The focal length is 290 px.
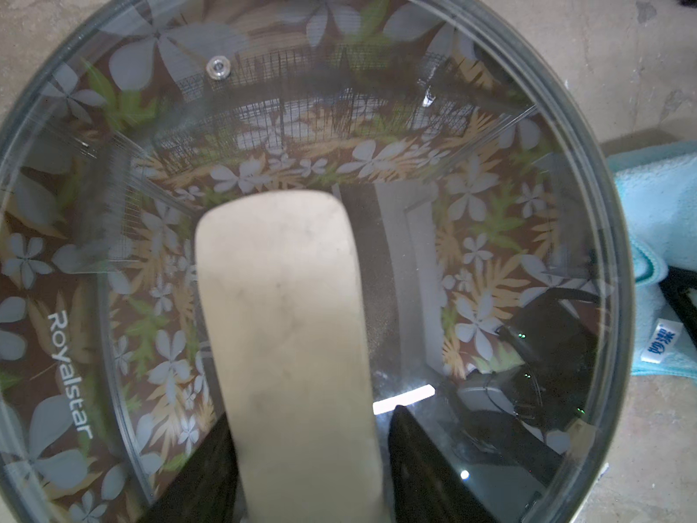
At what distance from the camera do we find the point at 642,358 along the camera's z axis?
241 millimetres

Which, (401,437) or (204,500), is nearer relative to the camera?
(204,500)

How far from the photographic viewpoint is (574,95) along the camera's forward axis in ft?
0.828

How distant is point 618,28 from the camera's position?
0.256 meters

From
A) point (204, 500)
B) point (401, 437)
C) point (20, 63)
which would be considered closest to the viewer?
point (204, 500)

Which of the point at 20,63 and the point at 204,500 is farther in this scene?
the point at 20,63

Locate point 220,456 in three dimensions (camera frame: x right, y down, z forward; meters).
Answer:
(-0.032, 0.045, 0.070)

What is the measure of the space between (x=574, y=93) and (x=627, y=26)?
0.221 ft

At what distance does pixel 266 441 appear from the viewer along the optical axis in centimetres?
7.2

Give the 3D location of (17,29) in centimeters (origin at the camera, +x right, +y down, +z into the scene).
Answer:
(-26.7, -17.5, 20.7)

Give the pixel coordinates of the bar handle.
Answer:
(284, 316)

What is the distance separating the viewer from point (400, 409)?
8.4cm

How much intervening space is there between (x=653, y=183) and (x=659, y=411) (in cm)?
16.6

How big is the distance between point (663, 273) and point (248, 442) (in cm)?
31.6

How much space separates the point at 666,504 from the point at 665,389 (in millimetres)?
84

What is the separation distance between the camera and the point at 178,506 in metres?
0.057

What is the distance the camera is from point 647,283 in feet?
0.815

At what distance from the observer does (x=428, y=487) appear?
2.64 inches
